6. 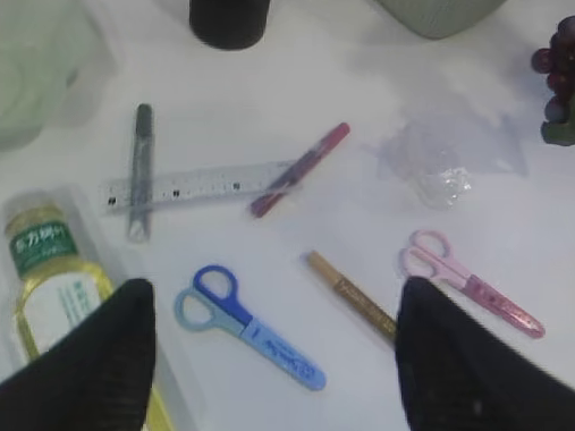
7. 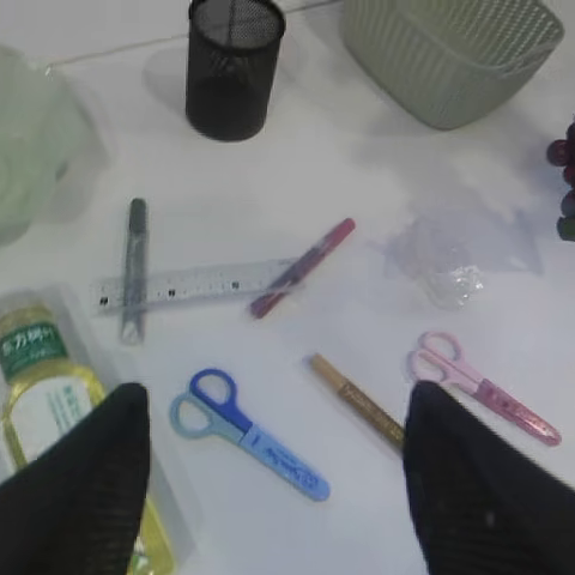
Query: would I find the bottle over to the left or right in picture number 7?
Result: Left
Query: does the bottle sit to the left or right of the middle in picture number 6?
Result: Left
